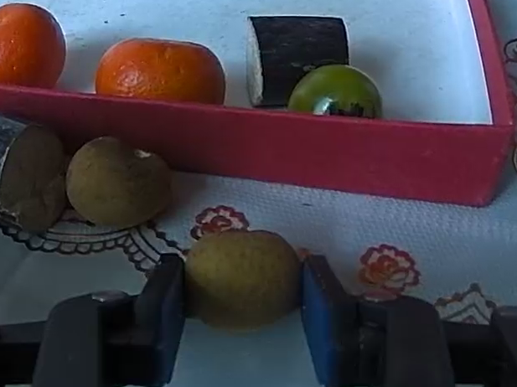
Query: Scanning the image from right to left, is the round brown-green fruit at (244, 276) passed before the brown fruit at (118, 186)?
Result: yes
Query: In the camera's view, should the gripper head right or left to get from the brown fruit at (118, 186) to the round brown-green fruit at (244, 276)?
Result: right
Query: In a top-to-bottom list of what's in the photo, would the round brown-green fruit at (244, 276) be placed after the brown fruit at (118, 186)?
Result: yes
